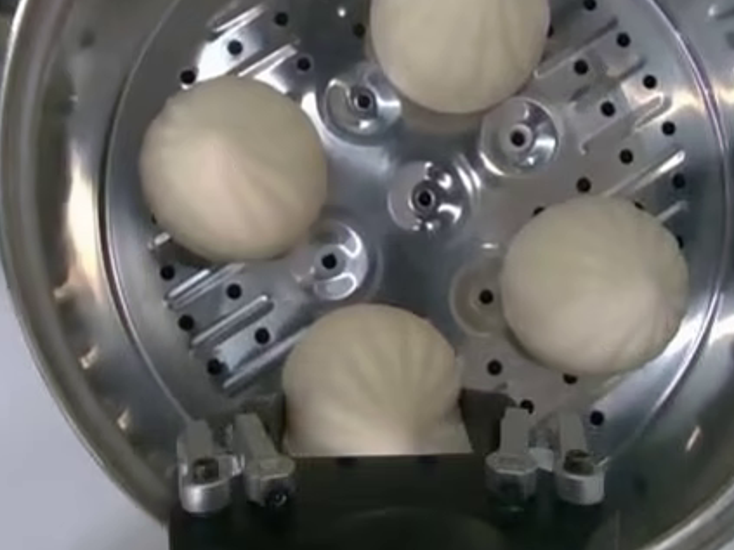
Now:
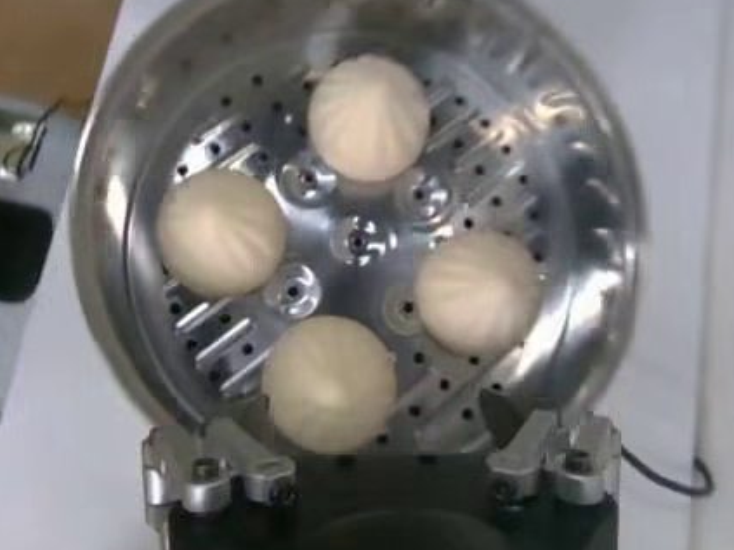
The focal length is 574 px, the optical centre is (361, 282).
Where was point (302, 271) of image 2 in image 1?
[346, 235]
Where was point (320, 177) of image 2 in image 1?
[380, 102]
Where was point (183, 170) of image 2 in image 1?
[188, 77]
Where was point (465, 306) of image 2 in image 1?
[578, 304]
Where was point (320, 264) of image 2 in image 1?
[370, 227]
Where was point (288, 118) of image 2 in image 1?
[342, 11]
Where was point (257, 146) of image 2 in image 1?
[295, 49]
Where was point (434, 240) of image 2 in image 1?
[533, 205]
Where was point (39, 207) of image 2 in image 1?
hidden
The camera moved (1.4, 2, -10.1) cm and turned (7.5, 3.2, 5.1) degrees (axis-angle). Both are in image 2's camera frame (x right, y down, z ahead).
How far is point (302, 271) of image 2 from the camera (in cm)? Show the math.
Match in image 1: (346, 235)
Lens distortion: small
With the camera's turn undone = (346, 235) rotated by (-7.5, -3.2, -5.1) degrees = (313, 313)
Shift in y = 313 - 271 = 42 px
Pixels from centre = 313 - 282 = 31 px
Depth = (focal length × move down - pixels from centre × move ahead) / shift = (574 × 2 - 31 × (-10.1)) / 42 = (1148 - (-313.1)) / 42 = 1461.1 / 42 = 34.8 cm
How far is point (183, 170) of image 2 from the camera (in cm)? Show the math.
Match in image 1: (188, 77)
Lens distortion: small
With the camera's turn undone = (188, 77) rotated by (-7.5, -3.2, -5.1) degrees = (145, 172)
Shift in x = 145 - 183 = -38 px
Pixels from centre = 145 - 361 = -216 px
Depth = (focal length × move right - pixels from centre × move ahead) / shift = (574 × 1.4 - (-216) × (-10.1)) / (-38) = (803.6 - 2181.6) / (-38) = -1378 / (-38) = 36.3 cm
